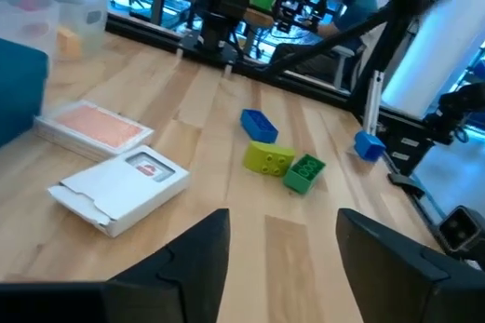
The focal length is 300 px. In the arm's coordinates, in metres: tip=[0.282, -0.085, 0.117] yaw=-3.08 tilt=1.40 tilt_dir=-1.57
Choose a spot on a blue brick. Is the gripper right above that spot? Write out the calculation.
Blue brick: pixel (258, 125)
Where the gripper would land: below the picture
Offset right in the picture ≈ 0.015 m
Offset up in the picture ≈ 0.326 m
Picture right, in the arm's axes = (cos(yaw), sin(yaw)) = (cos(-3.08), sin(-3.08)) = (-0.998, -0.062)
Picture up, in the arm's axes = (-sin(yaw), cos(yaw)) = (0.062, -0.998)
Move = offset right × picture right + offset up × picture up = 0.015 × (-0.998, -0.062) + 0.326 × (0.062, -0.998) = (0.005, -0.326) m
Target = tip + move = (0.282, -0.085) + (0.005, -0.326) = (0.287, -0.411) m
Length of the move = √(0.005² + (-0.326)²) = 0.326 m
Lined up (within 0.02 m)? 0.326 ≥ 0.02, so no
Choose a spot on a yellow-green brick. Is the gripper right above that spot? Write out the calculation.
Yellow-green brick: pixel (270, 159)
Where the gripper would land: below the picture
Offset right in the picture ≈ 0.033 m
Offset up in the picture ≈ 0.238 m
Picture right, in the arm's axes = (cos(yaw), sin(yaw)) = (cos(-3.08), sin(-3.08)) = (-0.998, -0.062)
Picture up, in the arm's axes = (-sin(yaw), cos(yaw)) = (0.062, -0.998)
Move = offset right × picture right + offset up × picture up = 0.033 × (-0.998, -0.062) + 0.238 × (0.062, -0.998) = (-0.018, -0.240) m
Target = tip + move = (0.282, -0.085) + (-0.018, -0.240) = (0.264, -0.325) m
Length of the move = √((-0.018)² + (-0.240)²) = 0.241 m
Lined up (within 0.02 m)? 0.241 ≥ 0.02, so no
